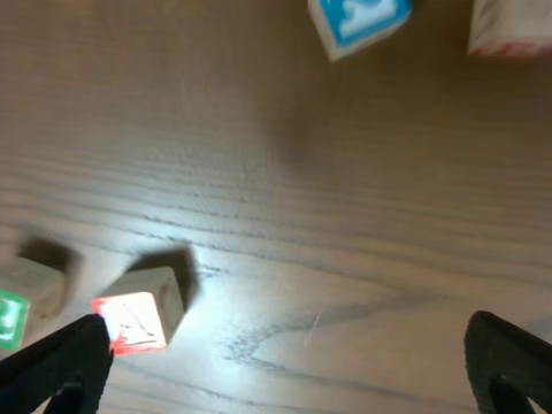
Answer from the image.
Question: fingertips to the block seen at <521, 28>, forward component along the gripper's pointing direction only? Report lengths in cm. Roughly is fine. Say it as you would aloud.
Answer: eight centimetres

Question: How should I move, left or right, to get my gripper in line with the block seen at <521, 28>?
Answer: right

